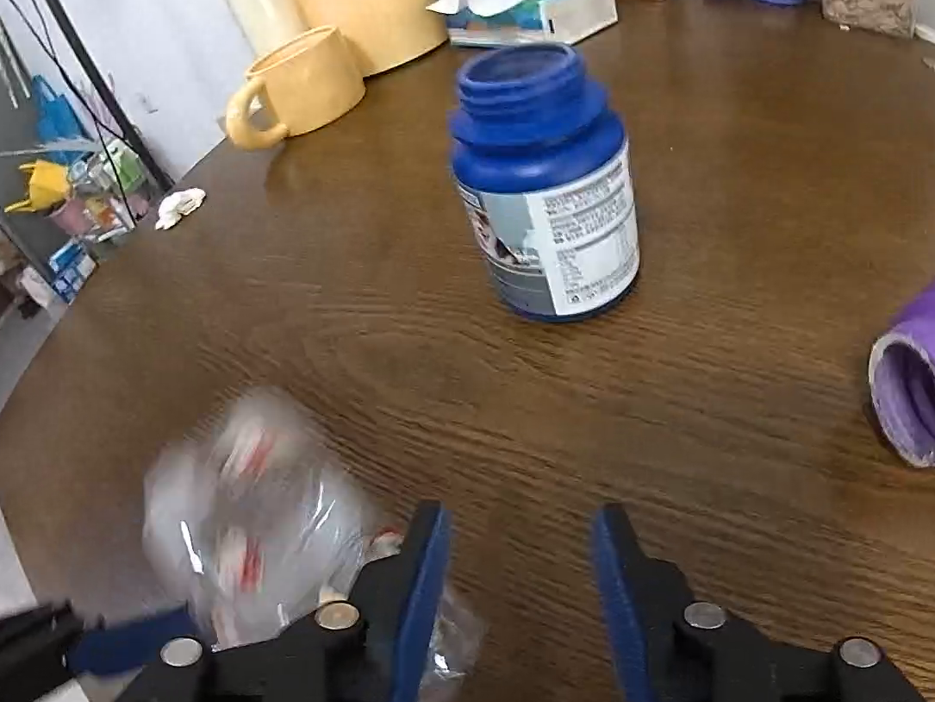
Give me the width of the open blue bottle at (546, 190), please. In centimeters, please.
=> 5.9
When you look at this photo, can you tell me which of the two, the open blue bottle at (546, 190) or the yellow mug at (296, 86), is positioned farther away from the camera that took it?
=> yellow mug
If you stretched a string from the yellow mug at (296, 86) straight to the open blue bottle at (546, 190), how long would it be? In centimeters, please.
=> 35.0
